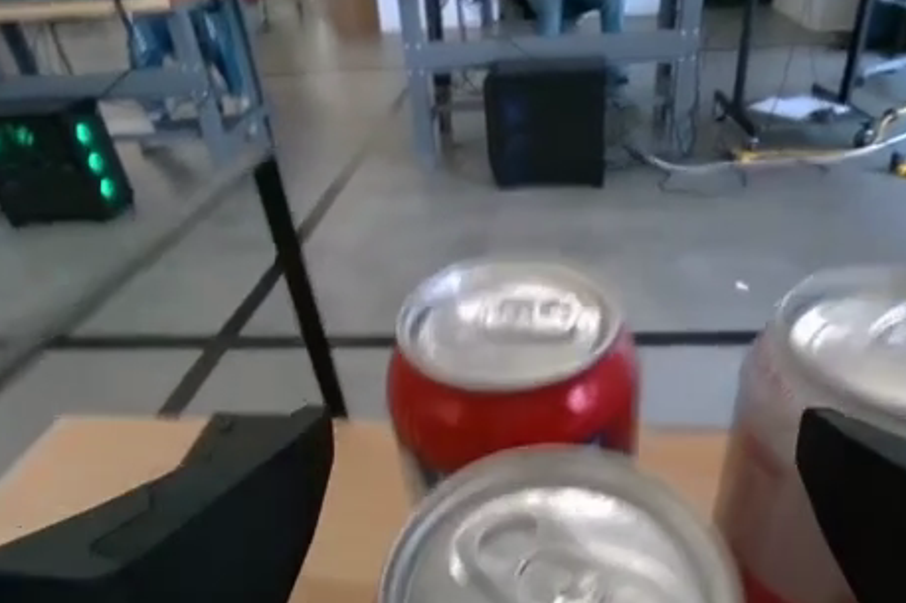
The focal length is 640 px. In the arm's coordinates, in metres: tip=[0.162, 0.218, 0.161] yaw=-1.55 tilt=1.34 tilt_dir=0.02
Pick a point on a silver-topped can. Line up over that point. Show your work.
Silver-topped can: pixel (556, 550)
Going straight down, the gripper lands at: (559, 482)
Gap right in the image ≈ -0.001 m
Gap up in the image ≈ -0.011 m
Image right, in the arm's axes = (cos(yaw), sin(yaw)) = (cos(-1.55), sin(-1.55)) = (0.021, -1.000)
Image up, in the arm's axes = (-sin(yaw), cos(yaw)) = (1.000, 0.021)
Move = gap right × image right + gap up × image up = -0.001 × (0.021, -1.000) + (-0.011) × (1.000, 0.021) = (-0.011, 0.001) m
New position = tip + move = (0.162, 0.218) + (-0.011, 0.001) = (0.151, 0.219) m
Length of the move = √((-0.011)² + 0.001²) = 0.011 m
Lined up already (within 0.02 m)? 0.011 < 0.02, so yes
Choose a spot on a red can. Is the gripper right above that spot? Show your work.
Red can: pixel (515, 364)
Going straight down, the gripper lands at: (559, 482)
Gap right in the image ≈ -0.007 m
Gap up in the image ≈ 0.034 m
Image right, in the arm's axes = (cos(yaw), sin(yaw)) = (cos(-1.55), sin(-1.55)) = (0.021, -1.000)
Image up, in the arm's axes = (-sin(yaw), cos(yaw)) = (1.000, 0.021)
Move = gap right × image right + gap up × image up = -0.007 × (0.021, -1.000) + 0.034 × (1.000, 0.021) = (0.034, 0.008) m
New position = tip + move = (0.162, 0.218) + (0.034, 0.008) = (0.196, 0.226) m
Length of the move = √(0.034² + 0.008²) = 0.035 m
Lined up (within 0.02 m)? 0.035 ≥ 0.02, so no
